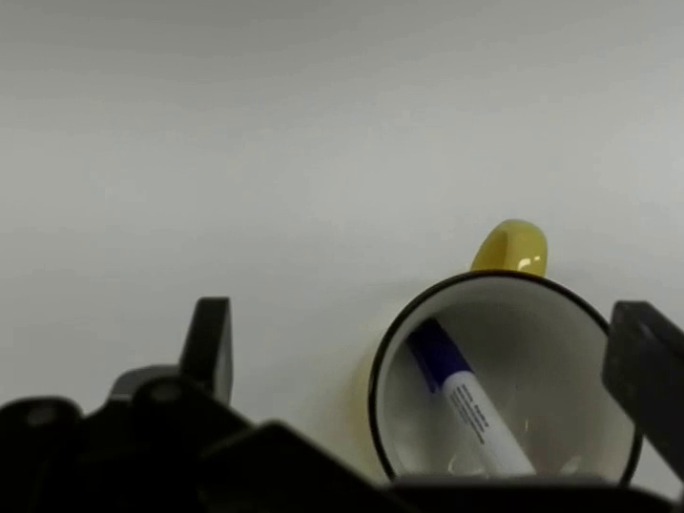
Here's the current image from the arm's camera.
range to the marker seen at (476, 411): 268 millimeters
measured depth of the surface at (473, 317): 300 millimeters
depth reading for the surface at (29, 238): 325 millimeters
